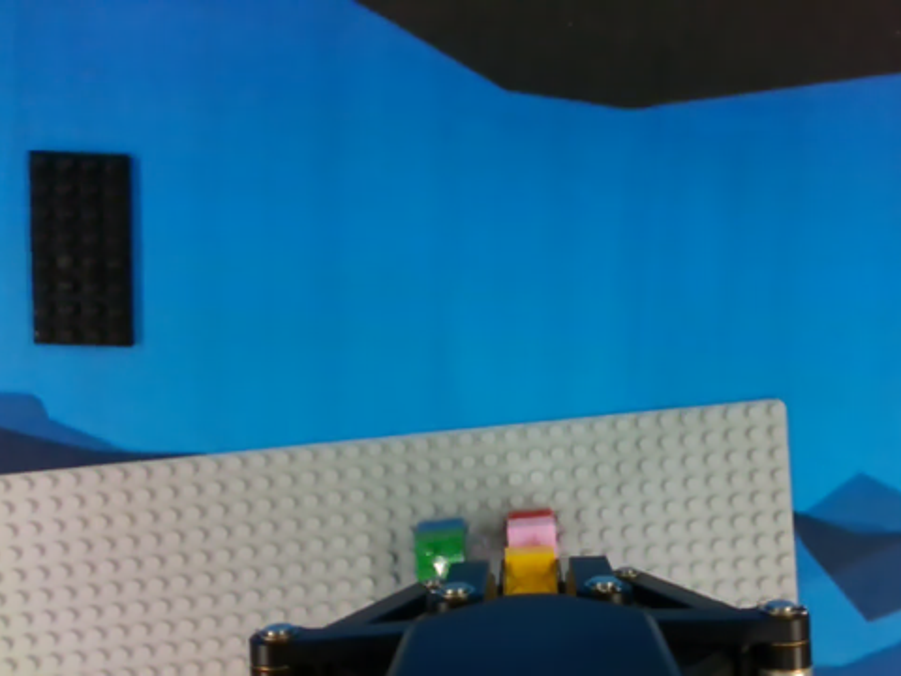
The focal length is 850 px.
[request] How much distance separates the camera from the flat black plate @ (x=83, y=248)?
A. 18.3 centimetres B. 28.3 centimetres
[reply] B
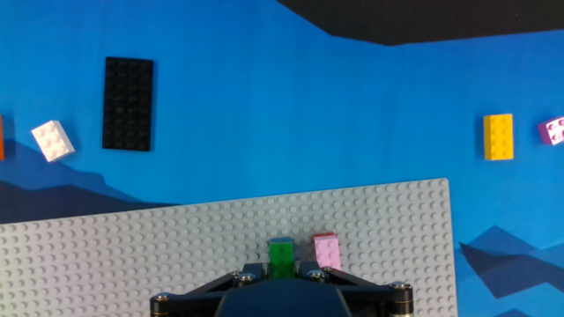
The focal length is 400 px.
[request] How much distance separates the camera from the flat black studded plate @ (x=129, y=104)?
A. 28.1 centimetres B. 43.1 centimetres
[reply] A
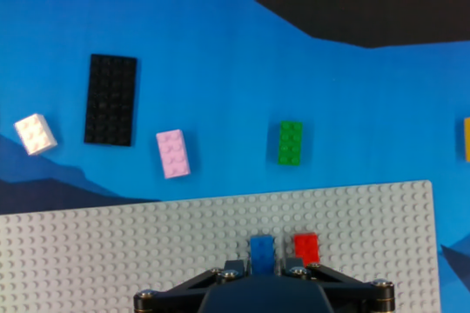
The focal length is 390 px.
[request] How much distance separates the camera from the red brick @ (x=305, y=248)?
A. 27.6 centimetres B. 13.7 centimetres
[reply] A
